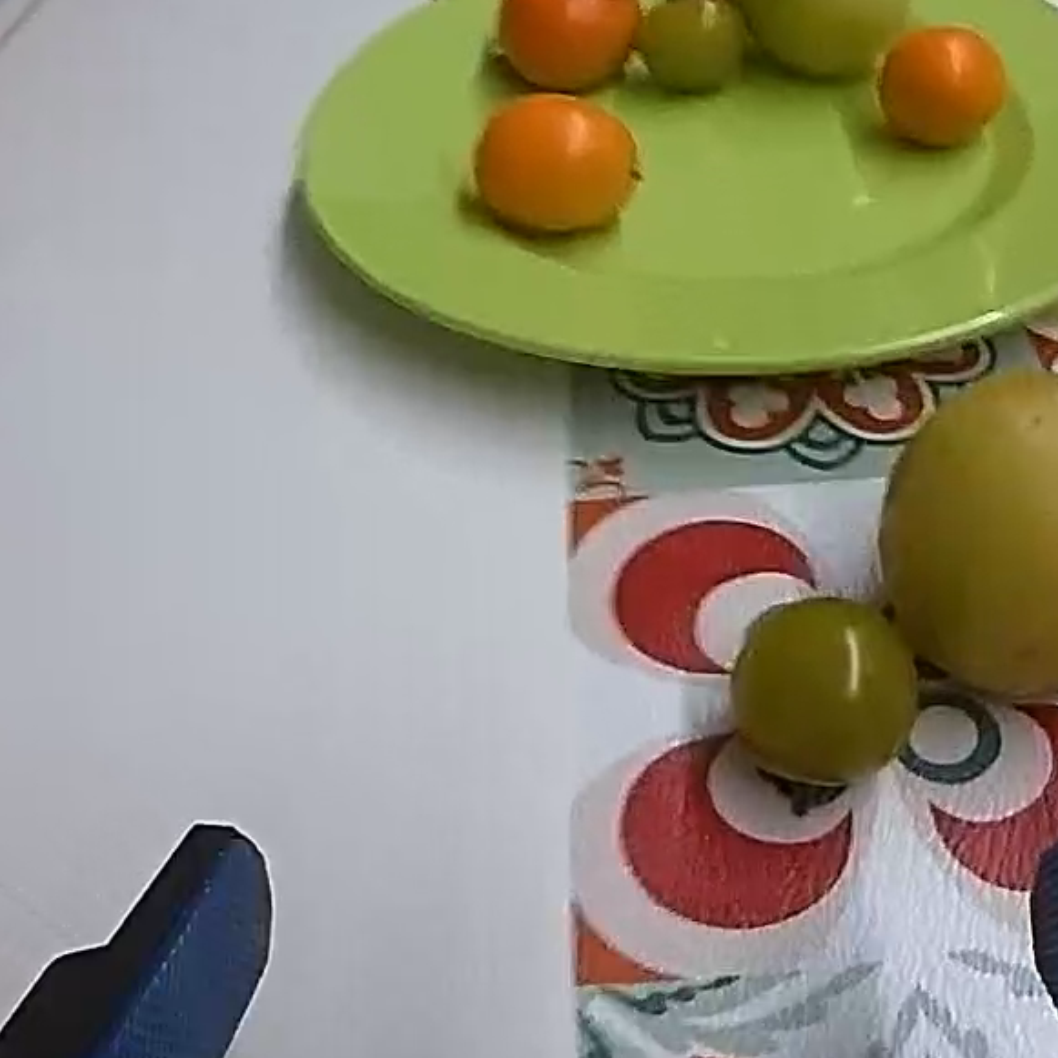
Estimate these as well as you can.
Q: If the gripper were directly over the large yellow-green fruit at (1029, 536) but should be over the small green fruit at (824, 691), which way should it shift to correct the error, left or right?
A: Left
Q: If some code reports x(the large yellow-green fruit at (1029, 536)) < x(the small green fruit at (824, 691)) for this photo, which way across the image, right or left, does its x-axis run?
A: Left
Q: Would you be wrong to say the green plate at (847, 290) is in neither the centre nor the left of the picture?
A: No
